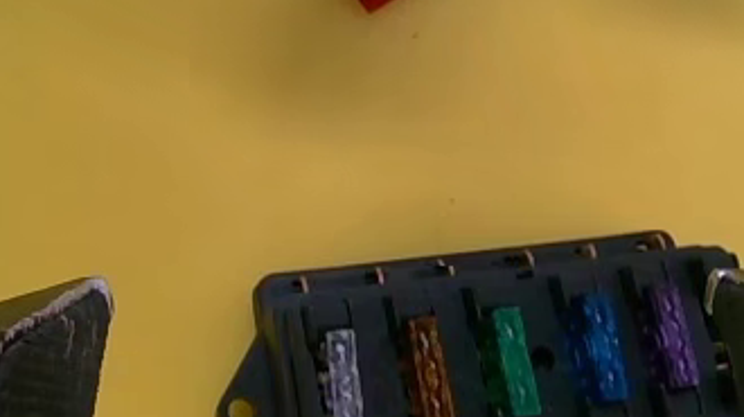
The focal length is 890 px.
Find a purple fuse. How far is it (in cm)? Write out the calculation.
Pixel: (666, 314)
Edges: (660, 284), (682, 387)
Size in pixels = sqrt((682 - 660)^2 + (387 - 284)^2) = 105 px
True size: about 2.0 cm
Distance from the camera = focal length * true size / size in pixels = 890 * 2.0 / 105 = 17.0 cm
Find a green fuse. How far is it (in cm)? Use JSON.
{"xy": [506, 348], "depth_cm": 16.1}
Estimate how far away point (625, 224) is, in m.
0.207
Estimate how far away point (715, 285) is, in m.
0.105
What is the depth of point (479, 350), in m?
0.165
